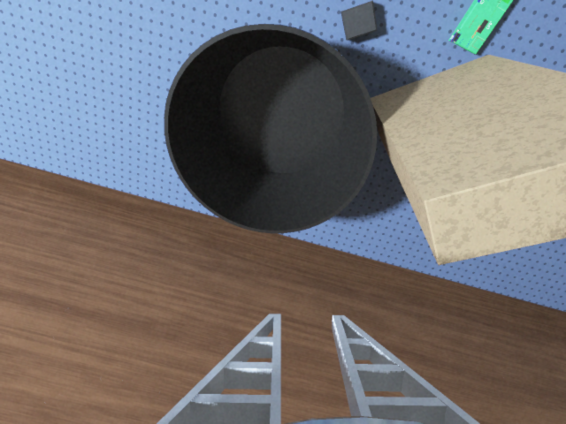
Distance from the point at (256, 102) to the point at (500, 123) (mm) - 247 mm
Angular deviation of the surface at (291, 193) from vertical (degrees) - 14°
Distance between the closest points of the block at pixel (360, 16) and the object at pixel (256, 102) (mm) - 23 mm
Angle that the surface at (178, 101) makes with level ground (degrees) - 88°
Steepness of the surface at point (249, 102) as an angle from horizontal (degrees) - 0°
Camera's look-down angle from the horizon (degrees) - 59°
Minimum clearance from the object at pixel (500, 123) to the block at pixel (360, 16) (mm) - 63 mm
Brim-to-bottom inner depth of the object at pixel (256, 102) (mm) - 102 mm
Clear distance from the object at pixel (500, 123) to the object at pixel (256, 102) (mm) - 6 mm
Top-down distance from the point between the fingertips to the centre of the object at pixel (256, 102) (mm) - 45 mm
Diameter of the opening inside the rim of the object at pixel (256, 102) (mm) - 180 mm
